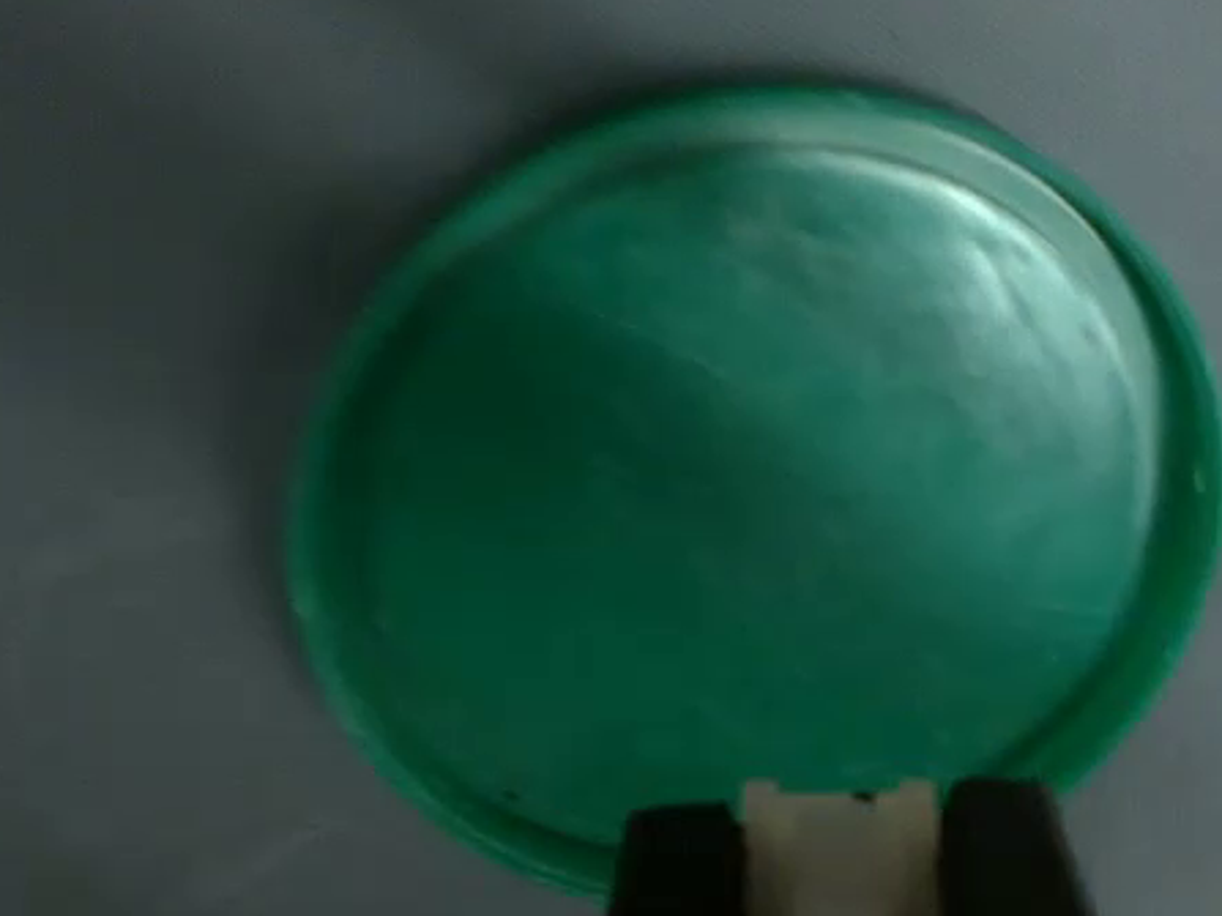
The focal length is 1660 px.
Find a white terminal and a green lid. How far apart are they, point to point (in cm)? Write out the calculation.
White terminal: at (837, 851), depth ≈ 10.3 cm
Green lid: at (753, 477), depth ≈ 15.9 cm
Gap in the image plane ≈ 1.8 cm
Depth gap = 15.9 - 10.3 = 5.6 cm
Straight-line distance = √(gap in the image plane² + depth gap²) = √(1.8² + 5.6²) = 5.9 cm
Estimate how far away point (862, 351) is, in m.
0.156
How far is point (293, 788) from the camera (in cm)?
16.8
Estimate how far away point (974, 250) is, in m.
0.154
